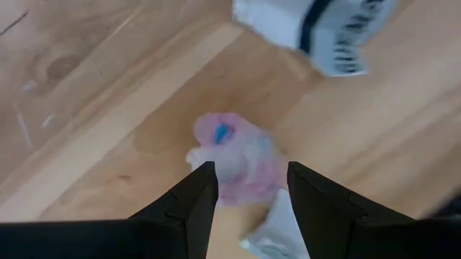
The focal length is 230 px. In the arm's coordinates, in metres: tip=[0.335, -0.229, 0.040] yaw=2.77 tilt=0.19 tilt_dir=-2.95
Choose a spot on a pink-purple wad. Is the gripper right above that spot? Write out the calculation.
Pink-purple wad: pixel (234, 162)
Spot straight below the gripper: (247, 163)
Error right in the image ≈ -0.008 m
Error up in the image ≈ 0.001 m
Image right, in the arm's axes = (cos(yaw), sin(yaw)) = (cos(2.77), sin(2.77)) = (-0.932, 0.363)
Image up, in the arm's axes = (-sin(yaw), cos(yaw)) = (-0.363, -0.932)
Move = error right × image right + error up × image up = -0.008 × (-0.932, 0.363) + 0.001 × (-0.363, -0.932) = (0.007, -0.004) m
Target = tip + move = (0.335, -0.229) + (0.007, -0.004) = (0.342, -0.233) m
Length of the move = √(0.007² + (-0.004)²) = 0.008 m
Lined up (within 0.02 m)? 0.008 < 0.02, so yes
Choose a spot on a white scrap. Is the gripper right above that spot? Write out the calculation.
White scrap: pixel (277, 230)
Spot straight below the gripper: (247, 163)
Error right in the image ≈ 0.025 m
Error up in the image ≈ -0.060 m
Image right, in the arm's axes = (cos(yaw), sin(yaw)) = (cos(2.77), sin(2.77)) = (-0.932, 0.363)
Image up, in the arm's axes = (-sin(yaw), cos(yaw)) = (-0.363, -0.932)
Move = error right × image right + error up × image up = 0.025 × (-0.932, 0.363) + (-0.060) × (-0.363, -0.932) = (-0.002, 0.065) m
Target = tip + move = (0.335, -0.229) + (-0.002, 0.065) = (0.333, -0.164) m
Length of the move = √((-0.002)² + 0.065²) = 0.065 m
Lined up (within 0.02 m)? 0.065 ≥ 0.02, so no
